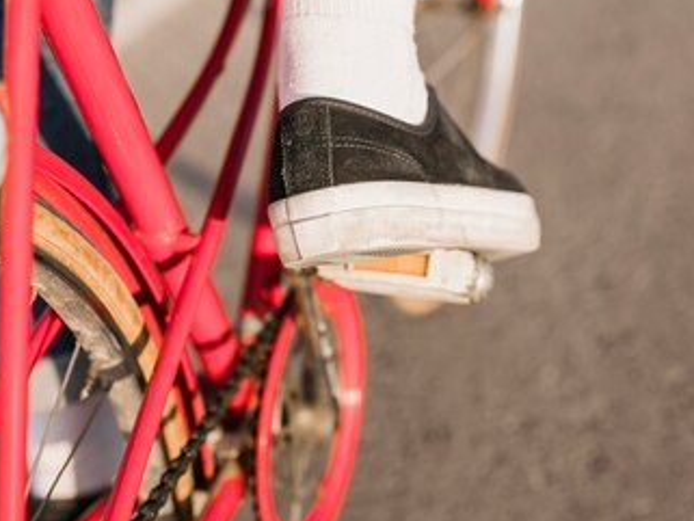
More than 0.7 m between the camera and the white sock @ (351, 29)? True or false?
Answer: True.
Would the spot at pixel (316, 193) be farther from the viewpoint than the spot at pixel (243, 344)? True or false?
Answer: False.
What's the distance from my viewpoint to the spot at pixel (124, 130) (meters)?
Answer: 1.21
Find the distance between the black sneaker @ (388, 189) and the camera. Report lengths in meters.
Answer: 1.21
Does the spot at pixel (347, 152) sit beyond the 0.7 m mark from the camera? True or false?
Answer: True.
